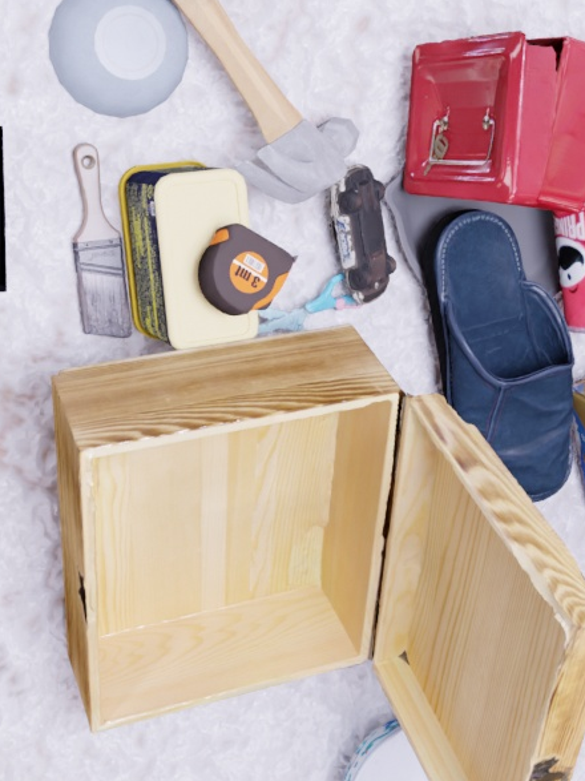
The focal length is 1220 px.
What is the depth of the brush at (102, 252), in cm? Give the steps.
Edges: (83, 143), (108, 337)
Physical size across the line of sight ≈ 14.9 cm
Size in the image = √((108 − 83)² + (337 − 143)²) = 196 px
Distance from the camera = focal length × physical size ÷ size in the image = 1220 × 14.9 ÷ 196 = 92.7 cm
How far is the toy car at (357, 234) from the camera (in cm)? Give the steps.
Edges: (350, 166), (370, 301)
Physical size across the line of sight ≈ 11.1 cm
Size in the image = √((370 − 350)² + (301 − 166)²) = 136 px
Distance from the camera = focal length × physical size ÷ size in the image = 1220 × 11.1 ÷ 136 = 99.6 cm
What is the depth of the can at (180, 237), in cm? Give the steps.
Edges: (186, 161), (186, 349)
Physical size across the line of sight ≈ 14.0 cm
Size in the image = 349 − 161 = 188 px
Distance from the camera = focal length × physical size ÷ size in the image = 1220 × 14.0 ÷ 188 = 90.9 cm
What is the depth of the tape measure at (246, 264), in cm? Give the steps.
Edges: (263, 236), (218, 310)
Physical size across the line of sight ≈ 6.0 cm
Size in the image = √((263 − 218)² + (310 − 236)²) = 87 px
Distance from the camera = focal length × physical size ÷ size in the image = 1220 × 6.0 ÷ 87 = 84.1 cm
